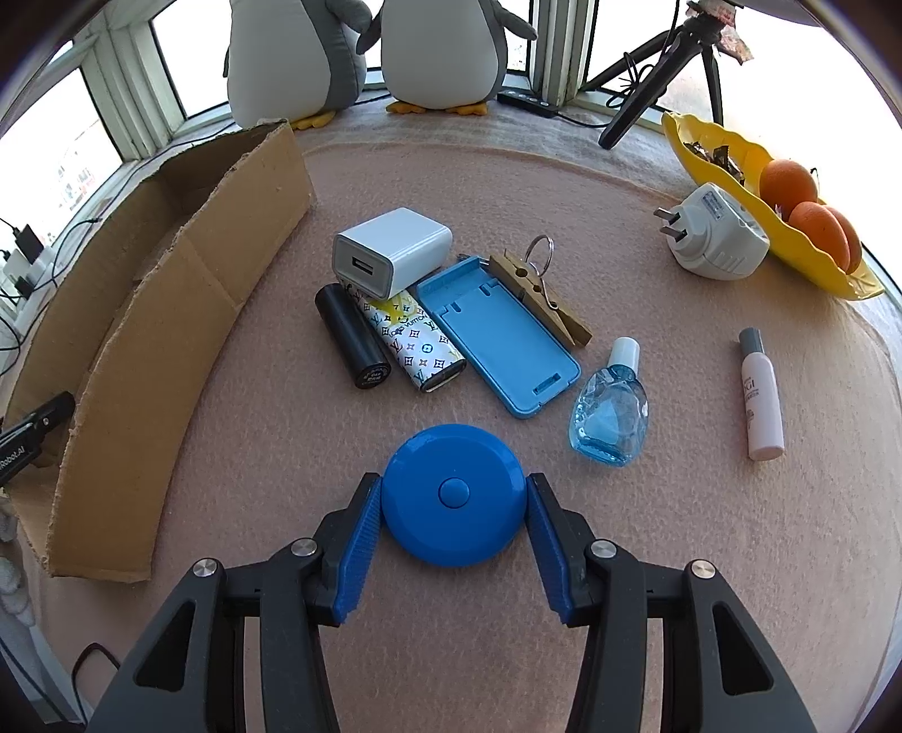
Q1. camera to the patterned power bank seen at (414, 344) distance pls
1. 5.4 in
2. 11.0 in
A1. 1

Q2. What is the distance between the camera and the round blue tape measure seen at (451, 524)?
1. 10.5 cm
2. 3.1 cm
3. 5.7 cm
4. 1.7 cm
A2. 1

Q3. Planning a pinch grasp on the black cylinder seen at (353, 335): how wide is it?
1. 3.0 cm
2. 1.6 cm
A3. 2

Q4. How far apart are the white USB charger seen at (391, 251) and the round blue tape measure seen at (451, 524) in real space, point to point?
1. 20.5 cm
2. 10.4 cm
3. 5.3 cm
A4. 2

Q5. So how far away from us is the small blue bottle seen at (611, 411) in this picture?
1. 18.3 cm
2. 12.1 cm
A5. 2

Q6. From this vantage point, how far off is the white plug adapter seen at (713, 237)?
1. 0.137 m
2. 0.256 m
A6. 1

